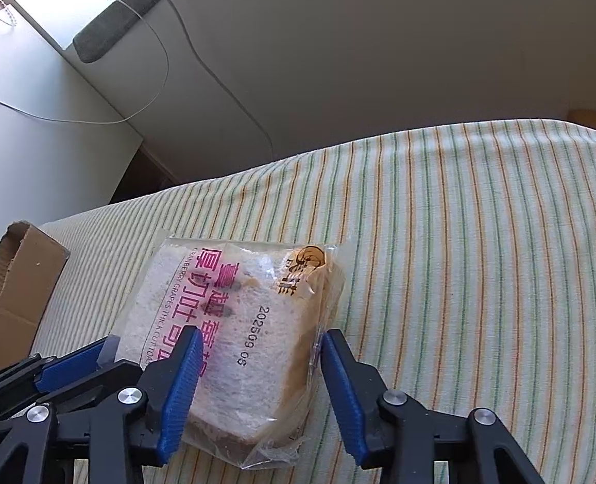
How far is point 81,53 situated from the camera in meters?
0.450

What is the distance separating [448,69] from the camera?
421 mm

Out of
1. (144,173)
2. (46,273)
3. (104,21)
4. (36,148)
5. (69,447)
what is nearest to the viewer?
(69,447)

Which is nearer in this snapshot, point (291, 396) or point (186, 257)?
point (291, 396)

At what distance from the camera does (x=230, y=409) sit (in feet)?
0.327

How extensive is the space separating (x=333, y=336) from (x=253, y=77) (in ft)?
1.689

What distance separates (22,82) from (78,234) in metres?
0.415

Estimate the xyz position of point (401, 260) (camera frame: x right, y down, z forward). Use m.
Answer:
(0.051, 0.009, 0.150)

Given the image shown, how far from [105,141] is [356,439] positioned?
0.737 metres

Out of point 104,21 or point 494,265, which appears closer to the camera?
point 494,265

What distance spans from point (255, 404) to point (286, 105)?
53.9 cm

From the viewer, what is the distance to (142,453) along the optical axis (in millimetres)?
54

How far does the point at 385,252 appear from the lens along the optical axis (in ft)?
0.512

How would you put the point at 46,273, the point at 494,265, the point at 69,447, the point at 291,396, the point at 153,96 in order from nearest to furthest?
the point at 69,447 < the point at 291,396 < the point at 494,265 < the point at 46,273 < the point at 153,96

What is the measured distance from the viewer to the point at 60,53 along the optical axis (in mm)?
447

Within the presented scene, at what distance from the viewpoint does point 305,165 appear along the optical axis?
0.211 m

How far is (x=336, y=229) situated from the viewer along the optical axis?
0.175 metres

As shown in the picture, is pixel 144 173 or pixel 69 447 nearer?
pixel 69 447

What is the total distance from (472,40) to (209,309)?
524mm

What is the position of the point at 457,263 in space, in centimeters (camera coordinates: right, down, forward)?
(7.6, 0.9, 13.7)

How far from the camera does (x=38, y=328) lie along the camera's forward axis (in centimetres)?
25.8

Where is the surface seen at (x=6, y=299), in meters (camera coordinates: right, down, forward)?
(-0.297, 0.057, 0.220)

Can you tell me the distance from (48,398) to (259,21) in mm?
519
